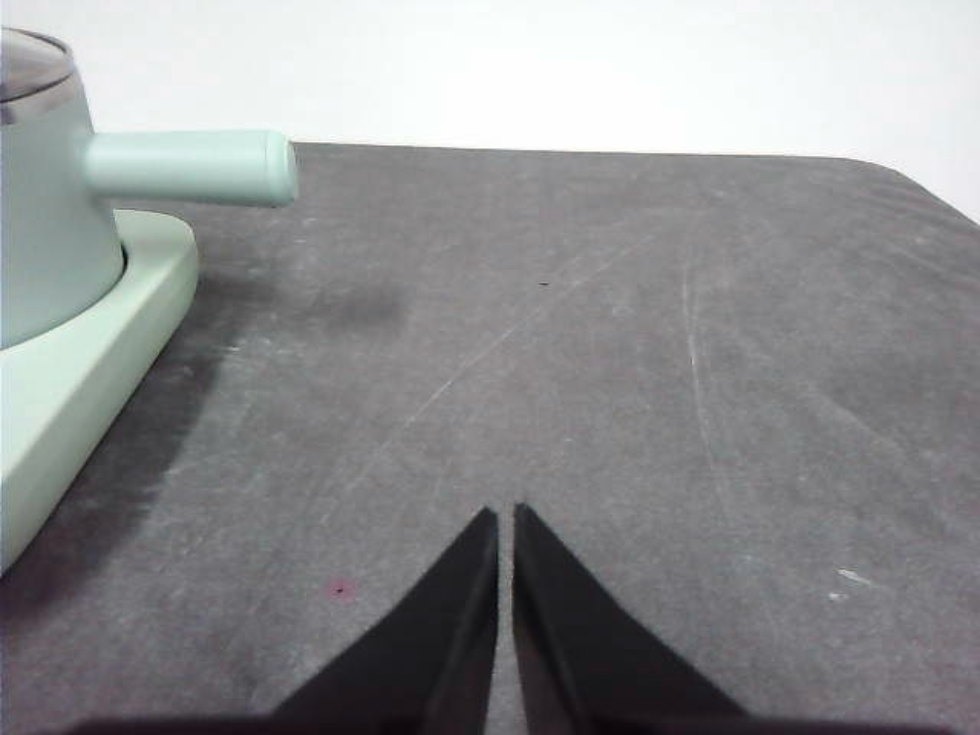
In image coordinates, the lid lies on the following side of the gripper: left.
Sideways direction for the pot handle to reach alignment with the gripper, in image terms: right.
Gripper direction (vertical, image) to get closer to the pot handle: up.
